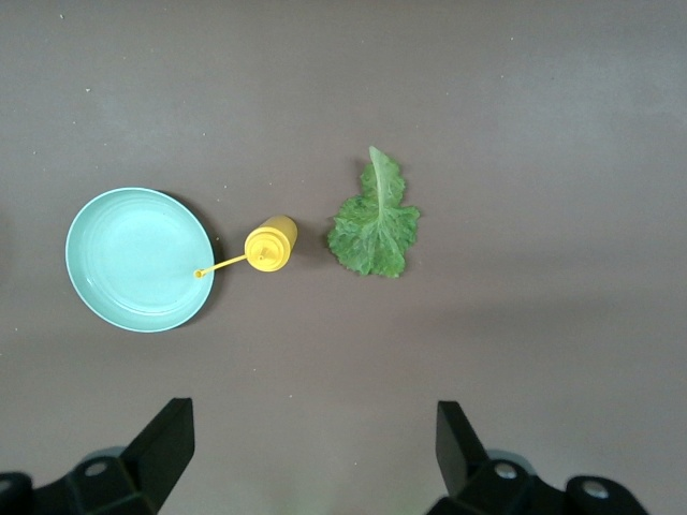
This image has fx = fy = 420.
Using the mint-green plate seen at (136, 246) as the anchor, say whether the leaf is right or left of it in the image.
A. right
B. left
A
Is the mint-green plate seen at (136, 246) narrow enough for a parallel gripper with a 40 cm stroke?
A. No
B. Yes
B
